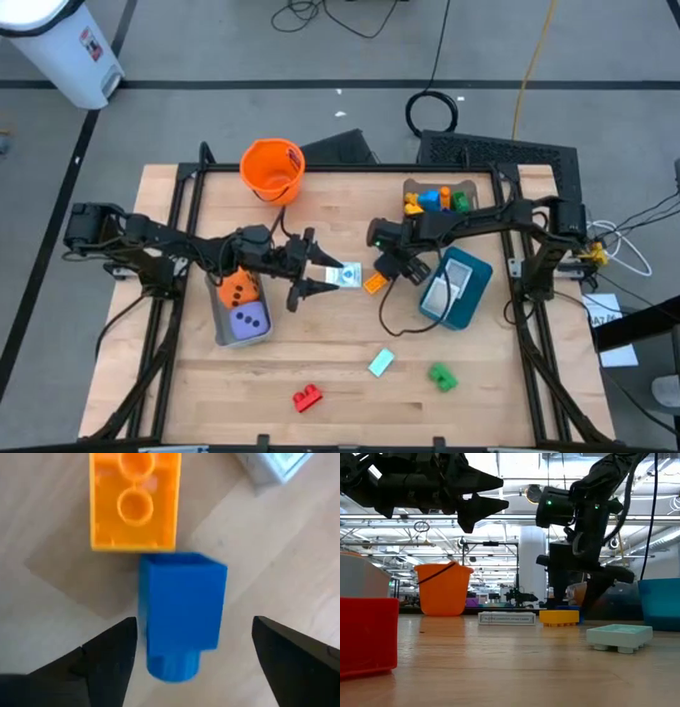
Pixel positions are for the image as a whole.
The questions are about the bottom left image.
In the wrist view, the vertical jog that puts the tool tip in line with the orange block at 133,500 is 55 millimeters up.
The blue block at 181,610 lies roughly 20 millimeters from the fingertips.
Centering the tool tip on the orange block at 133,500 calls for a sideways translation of 24 millimeters left.
